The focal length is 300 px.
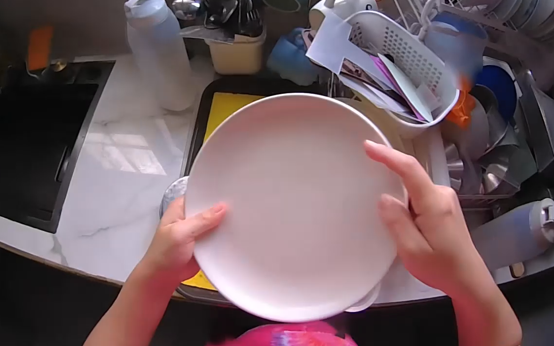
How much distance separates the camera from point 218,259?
0.272 metres

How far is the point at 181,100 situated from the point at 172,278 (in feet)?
1.304

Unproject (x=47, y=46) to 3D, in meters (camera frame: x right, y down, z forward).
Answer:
(-0.571, -0.315, 0.538)

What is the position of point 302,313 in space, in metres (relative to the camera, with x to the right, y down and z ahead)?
(0.026, 0.121, 0.237)

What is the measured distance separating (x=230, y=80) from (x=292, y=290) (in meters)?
0.514

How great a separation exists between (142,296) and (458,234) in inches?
11.41

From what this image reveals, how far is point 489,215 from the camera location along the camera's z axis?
1.647 ft

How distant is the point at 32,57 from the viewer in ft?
1.774

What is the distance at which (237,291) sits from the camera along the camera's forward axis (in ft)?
0.846

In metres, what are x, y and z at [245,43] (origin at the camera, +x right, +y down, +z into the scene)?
(-0.055, -0.247, 0.531)

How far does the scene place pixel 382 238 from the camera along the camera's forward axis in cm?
22.9

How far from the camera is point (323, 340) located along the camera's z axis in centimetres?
35.8

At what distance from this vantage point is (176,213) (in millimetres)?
279

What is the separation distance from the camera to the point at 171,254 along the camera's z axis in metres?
0.258

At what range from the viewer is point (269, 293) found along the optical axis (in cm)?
24.9

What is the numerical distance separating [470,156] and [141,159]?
594 mm
